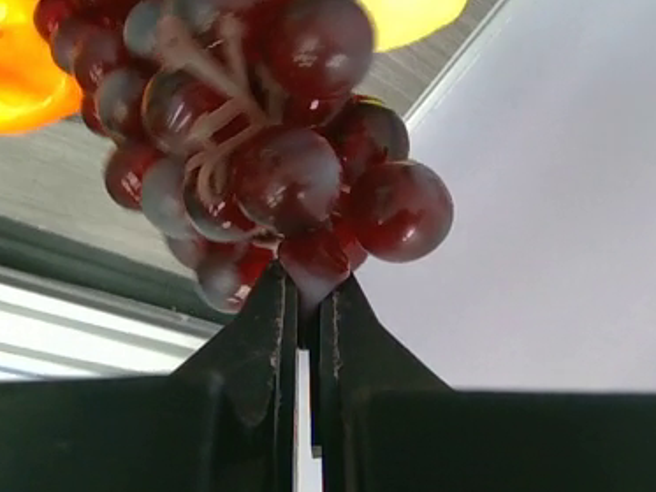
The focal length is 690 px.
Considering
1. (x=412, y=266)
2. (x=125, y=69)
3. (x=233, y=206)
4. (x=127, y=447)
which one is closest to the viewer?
(x=127, y=447)

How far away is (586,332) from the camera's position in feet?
1.16

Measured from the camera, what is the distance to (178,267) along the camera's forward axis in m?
0.43

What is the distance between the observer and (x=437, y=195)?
0.450 feet

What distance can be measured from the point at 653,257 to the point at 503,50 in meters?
0.17

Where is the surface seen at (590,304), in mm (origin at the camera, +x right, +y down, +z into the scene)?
(134, 30, 355)

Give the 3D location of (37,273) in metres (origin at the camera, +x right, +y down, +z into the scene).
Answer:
(-0.168, 0.015, 0.400)

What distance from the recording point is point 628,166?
1.174 feet

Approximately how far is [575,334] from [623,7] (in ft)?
0.62

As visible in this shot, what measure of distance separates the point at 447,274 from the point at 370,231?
11.87 inches

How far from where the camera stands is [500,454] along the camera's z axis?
3.9cm

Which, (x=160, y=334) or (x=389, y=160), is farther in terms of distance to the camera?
(x=160, y=334)

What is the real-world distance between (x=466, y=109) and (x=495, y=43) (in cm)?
4.6

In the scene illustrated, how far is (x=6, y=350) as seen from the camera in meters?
0.42

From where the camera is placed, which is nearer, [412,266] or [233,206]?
[233,206]

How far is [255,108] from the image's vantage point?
0.459ft

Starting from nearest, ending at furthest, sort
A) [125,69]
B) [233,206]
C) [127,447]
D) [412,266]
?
[127,447], [233,206], [125,69], [412,266]

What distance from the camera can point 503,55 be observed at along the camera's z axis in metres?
0.43

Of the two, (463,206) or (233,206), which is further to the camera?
(463,206)

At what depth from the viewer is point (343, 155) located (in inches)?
5.69

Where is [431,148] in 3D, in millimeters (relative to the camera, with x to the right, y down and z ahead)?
(70, -67, 464)

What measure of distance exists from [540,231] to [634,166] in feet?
0.20

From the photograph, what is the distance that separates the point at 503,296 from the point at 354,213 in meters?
0.28
